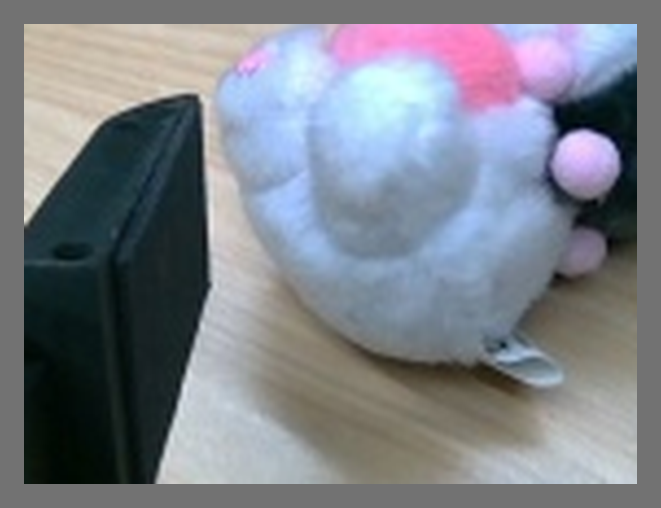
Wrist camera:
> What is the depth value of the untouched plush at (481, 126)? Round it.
Seen from the camera, the untouched plush at (481, 126) lies at a depth of 14 cm.
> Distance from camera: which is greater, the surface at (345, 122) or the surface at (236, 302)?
Of the two, the surface at (345, 122) and the surface at (236, 302), the farther is the surface at (236, 302).
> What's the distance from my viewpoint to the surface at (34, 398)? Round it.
The distance between the camera and the surface at (34, 398) comes out to 7 cm.
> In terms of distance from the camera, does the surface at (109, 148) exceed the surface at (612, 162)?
no
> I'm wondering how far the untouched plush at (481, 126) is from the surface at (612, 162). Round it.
The actual distance between the surface at (612, 162) and the untouched plush at (481, 126) is close to 2 cm.
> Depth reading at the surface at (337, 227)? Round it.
Measured from the camera, the surface at (337, 227) is 14 cm away.
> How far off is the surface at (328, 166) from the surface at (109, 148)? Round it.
Going straight from the surface at (109, 148) to the surface at (328, 166) covers 5 cm.
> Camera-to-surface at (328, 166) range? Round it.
The camera sees the surface at (328, 166) at a depth of 14 cm.
